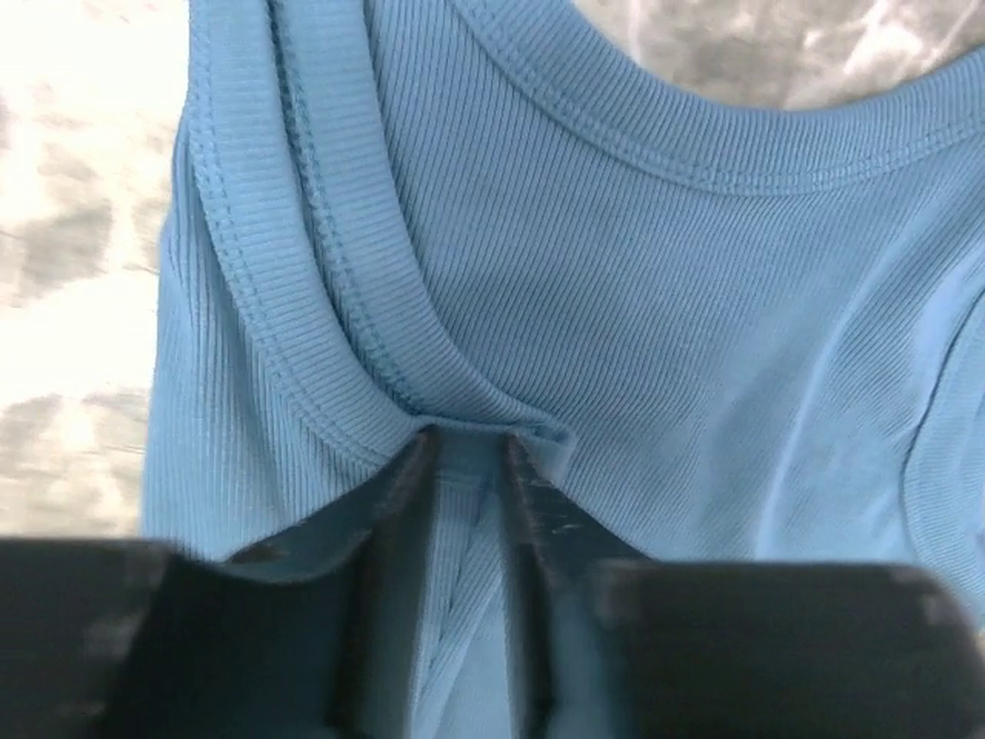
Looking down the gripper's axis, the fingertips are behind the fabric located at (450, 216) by 3.9cm.
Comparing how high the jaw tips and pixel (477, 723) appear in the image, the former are higher.
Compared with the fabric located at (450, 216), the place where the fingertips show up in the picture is lower.
